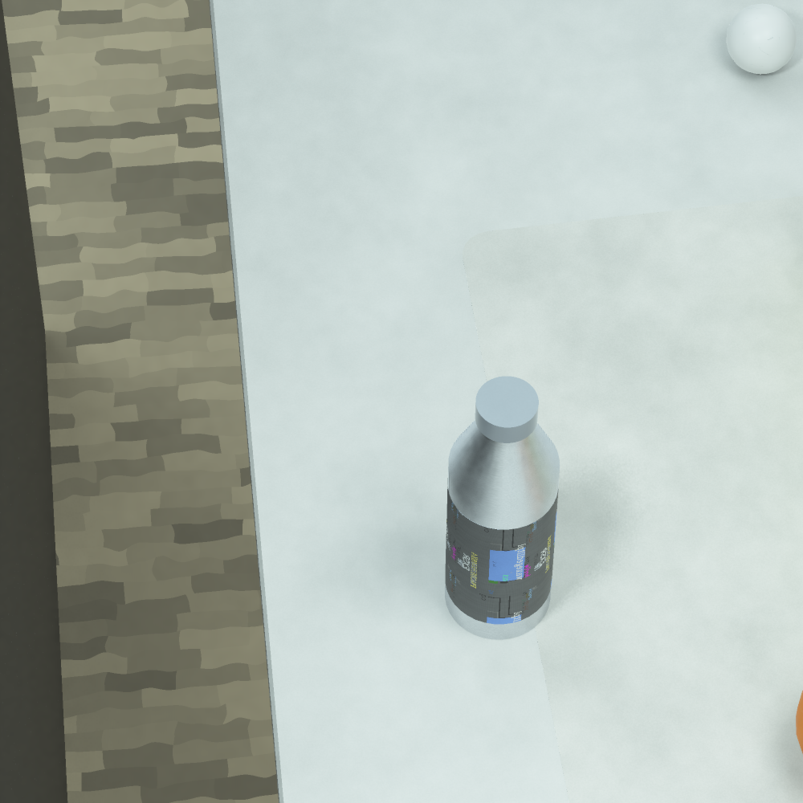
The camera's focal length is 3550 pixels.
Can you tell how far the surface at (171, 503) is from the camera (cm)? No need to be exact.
266

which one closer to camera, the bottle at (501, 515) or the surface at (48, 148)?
bottle at (501, 515)

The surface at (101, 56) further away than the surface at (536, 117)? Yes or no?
Yes.

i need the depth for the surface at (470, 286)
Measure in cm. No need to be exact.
194

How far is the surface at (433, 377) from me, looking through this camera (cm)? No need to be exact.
190

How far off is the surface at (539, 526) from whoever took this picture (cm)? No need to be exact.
173

